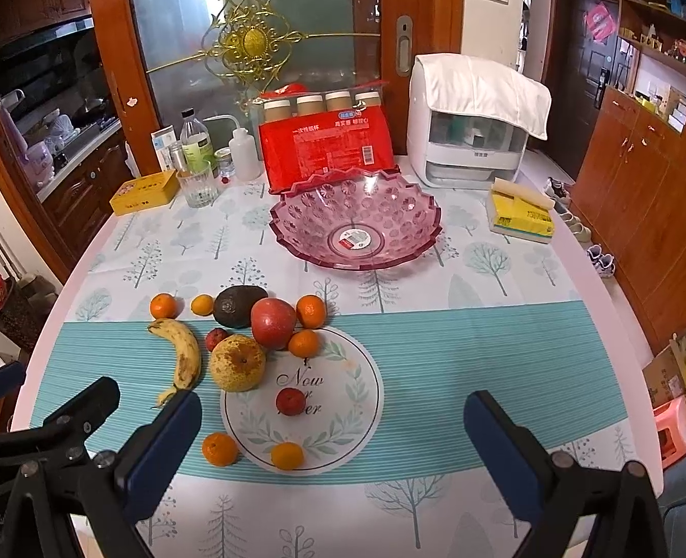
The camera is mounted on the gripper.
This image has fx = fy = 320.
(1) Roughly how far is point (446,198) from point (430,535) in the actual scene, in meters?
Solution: About 0.610 meters.
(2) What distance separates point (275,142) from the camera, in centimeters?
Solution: About 57.7 centimeters.
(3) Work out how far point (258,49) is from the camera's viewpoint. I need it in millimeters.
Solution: About 574 millimeters.
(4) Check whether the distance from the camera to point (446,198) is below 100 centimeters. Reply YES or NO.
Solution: YES.
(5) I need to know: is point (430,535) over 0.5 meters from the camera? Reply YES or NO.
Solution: NO.
